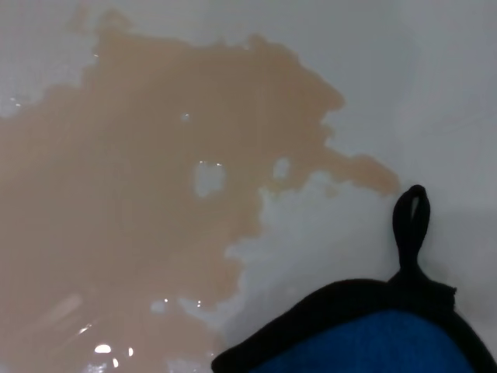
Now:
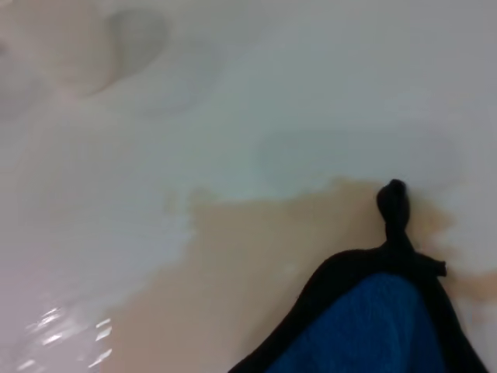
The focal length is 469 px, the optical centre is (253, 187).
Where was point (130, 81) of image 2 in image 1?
out of view
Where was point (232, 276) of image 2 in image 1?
[132, 114]
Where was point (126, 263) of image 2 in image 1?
[26, 77]
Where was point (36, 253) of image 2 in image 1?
out of view
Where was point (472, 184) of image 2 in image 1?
[369, 76]
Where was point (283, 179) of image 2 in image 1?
[201, 29]
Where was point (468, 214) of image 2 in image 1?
[356, 103]
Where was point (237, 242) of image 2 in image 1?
[142, 82]
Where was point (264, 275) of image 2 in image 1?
[162, 119]
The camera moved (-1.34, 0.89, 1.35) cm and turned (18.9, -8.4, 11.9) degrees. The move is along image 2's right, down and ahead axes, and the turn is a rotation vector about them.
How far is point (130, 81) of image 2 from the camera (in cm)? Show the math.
In image 1: out of view, so can't triangulate
Estimated depth ≈ 30.9 cm
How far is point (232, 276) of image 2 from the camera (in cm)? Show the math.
In image 1: (132, 114)
Lens distortion: small
Corrected for the turn = (132, 114) rotated by (-18.9, 8.4, -11.9) degrees = (206, 288)
Disparity in x = 206 − 232 = -26 px
Pixels from centre = 206 − 253 = -47 px
Depth = (focal length × move right − pixels from centre × move ahead) ÷ disparity = (469 × (-1.34) − (-47) × 1.35) ÷ (-26) = (-628.46 − (-63.45)) ÷ (-26) = -565.01 ÷ (-26) = 21.7 cm
